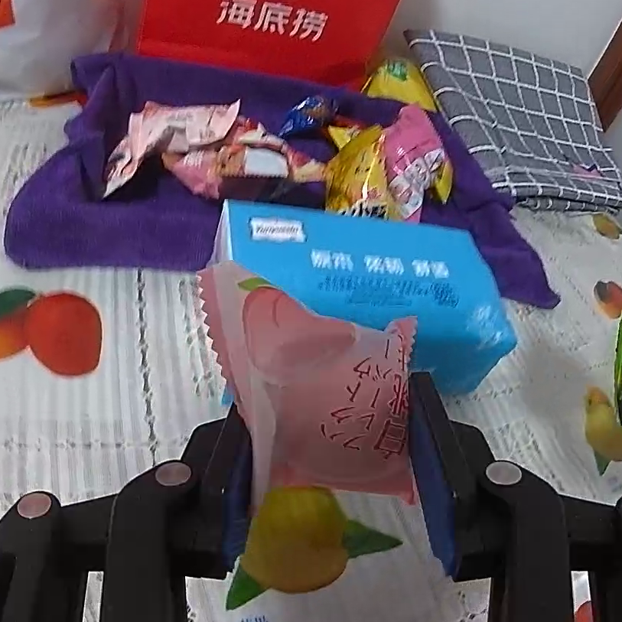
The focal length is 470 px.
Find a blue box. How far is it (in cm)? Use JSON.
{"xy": [363, 270], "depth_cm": 23.0}
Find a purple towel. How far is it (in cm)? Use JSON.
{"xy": [61, 222], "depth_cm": 22.0}
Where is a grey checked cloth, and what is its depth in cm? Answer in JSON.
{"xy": [525, 112], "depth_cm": 54.7}
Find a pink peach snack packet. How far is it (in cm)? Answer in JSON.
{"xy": [320, 388], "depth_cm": 10.3}
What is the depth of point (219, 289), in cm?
10.7
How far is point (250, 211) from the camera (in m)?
0.235
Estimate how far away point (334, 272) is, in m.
0.222
